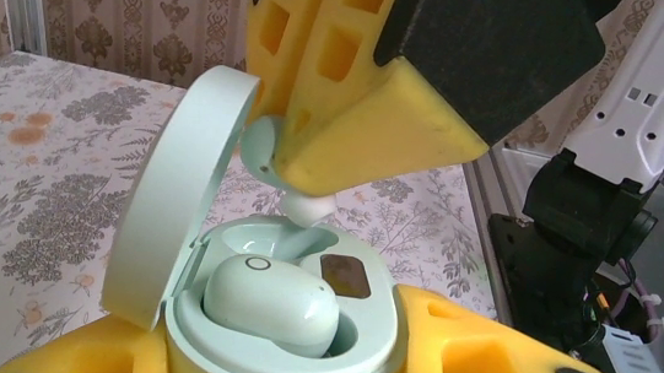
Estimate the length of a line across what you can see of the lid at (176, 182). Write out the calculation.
Real size ≈ 4.2 cm
Edges: (120, 315), (226, 67)
Size in the image = √((226 − 120)² + (315 − 67)²) = 270 px
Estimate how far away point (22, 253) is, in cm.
41.1
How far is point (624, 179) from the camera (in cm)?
36.1
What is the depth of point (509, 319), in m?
0.426
